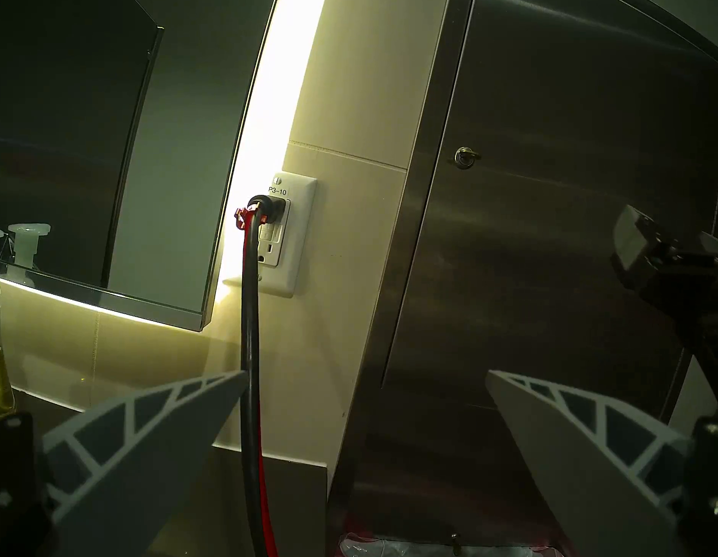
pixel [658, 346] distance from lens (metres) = 0.417
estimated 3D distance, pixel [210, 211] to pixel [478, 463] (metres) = 0.406
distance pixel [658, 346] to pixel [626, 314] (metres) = 0.073
